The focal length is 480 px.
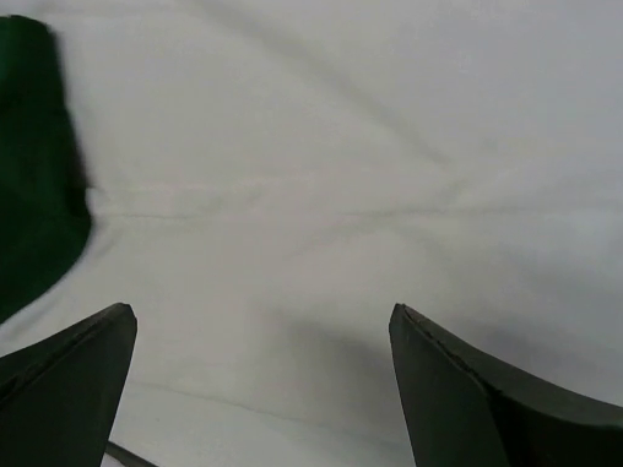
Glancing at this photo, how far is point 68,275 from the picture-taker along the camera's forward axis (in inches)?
13.24

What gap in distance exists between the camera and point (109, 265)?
0.319 metres

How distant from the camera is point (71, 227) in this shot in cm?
31.9

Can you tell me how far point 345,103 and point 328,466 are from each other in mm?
199

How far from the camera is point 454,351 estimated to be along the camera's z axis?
0.343 feet

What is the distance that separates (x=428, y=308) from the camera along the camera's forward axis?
236 millimetres

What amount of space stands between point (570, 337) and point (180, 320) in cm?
21.5

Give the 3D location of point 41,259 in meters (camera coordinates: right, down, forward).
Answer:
(-0.199, 0.019, 0.339)

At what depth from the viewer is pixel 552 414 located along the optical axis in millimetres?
68

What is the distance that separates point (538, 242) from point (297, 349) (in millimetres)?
134

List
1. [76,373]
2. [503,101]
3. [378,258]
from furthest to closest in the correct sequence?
[378,258], [503,101], [76,373]

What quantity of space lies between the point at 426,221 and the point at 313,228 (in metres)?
0.058

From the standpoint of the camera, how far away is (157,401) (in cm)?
31.6

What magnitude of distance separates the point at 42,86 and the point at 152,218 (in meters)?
0.116

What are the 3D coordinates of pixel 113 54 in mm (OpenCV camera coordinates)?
(-123, -111, 296)

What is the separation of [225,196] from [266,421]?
13.6 cm

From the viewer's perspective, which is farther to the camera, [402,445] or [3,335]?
[3,335]

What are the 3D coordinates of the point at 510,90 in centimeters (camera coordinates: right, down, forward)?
(8.5, -6.1, 21.3)

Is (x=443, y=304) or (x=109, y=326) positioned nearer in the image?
(x=109, y=326)

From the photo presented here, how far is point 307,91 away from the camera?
249 mm

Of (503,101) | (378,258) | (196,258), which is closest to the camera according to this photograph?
(503,101)

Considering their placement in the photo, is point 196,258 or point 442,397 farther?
point 196,258

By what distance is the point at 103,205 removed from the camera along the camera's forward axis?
31.5 centimetres
